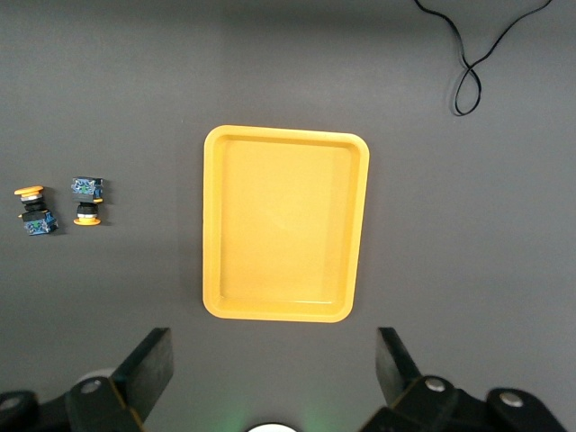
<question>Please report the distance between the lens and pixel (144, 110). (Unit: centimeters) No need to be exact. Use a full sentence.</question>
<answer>In this image, the depth of pixel (144, 110) is roughly 56 cm.</answer>
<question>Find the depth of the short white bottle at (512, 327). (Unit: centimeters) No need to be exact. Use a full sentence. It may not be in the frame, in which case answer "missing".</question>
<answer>missing</answer>
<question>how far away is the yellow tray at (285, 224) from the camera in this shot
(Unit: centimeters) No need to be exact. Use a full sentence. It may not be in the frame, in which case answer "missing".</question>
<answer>By my estimate, the yellow tray at (285, 224) is 61 cm from the camera.</answer>
